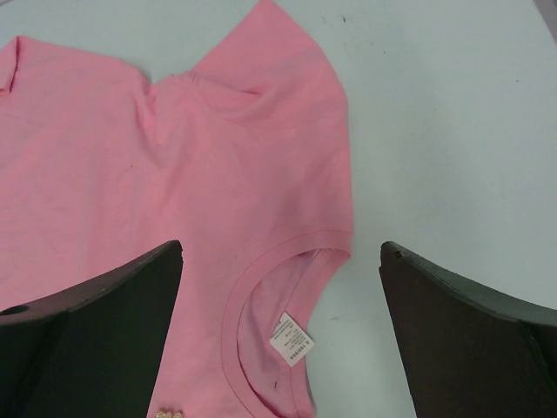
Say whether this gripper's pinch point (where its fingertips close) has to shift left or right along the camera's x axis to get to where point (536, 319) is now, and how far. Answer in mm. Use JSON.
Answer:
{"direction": "right", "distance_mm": 52}

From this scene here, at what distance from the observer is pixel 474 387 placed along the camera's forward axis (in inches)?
3.01

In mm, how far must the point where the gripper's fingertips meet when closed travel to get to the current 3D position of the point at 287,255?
180

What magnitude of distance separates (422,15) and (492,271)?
0.258 m

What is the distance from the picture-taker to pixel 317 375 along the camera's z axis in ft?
1.012

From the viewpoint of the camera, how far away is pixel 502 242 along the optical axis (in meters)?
0.293

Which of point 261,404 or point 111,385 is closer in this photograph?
point 111,385

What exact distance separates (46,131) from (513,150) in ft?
1.725

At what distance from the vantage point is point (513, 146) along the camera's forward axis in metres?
0.303

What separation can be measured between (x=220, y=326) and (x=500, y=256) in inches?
10.41

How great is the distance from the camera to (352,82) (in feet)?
1.137

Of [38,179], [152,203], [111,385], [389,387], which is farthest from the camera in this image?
[38,179]

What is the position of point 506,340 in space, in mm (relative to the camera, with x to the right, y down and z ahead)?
(43, 25, 65)

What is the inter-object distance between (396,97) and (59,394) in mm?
342

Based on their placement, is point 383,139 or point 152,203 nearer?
point 383,139

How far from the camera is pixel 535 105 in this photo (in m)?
0.304

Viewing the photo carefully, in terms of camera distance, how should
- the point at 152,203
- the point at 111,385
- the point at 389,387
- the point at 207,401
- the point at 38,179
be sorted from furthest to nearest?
the point at 38,179
the point at 152,203
the point at 207,401
the point at 389,387
the point at 111,385

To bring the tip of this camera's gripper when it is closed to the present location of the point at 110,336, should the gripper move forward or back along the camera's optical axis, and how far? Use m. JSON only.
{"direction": "back", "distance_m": 0.060}

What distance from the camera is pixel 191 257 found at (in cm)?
35.4

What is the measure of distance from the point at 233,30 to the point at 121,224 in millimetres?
253

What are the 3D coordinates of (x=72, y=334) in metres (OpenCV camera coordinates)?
(-0.046, 0.027, 0.073)

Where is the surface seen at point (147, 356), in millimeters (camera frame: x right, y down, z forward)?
(-45, 49, 113)

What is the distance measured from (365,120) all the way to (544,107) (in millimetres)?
156

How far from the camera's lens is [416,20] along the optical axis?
1.122 feet

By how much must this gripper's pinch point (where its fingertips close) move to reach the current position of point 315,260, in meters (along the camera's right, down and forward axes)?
(0.032, 0.030, 0.169)

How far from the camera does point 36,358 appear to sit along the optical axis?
0.206 ft

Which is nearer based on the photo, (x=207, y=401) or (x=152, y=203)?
(x=207, y=401)
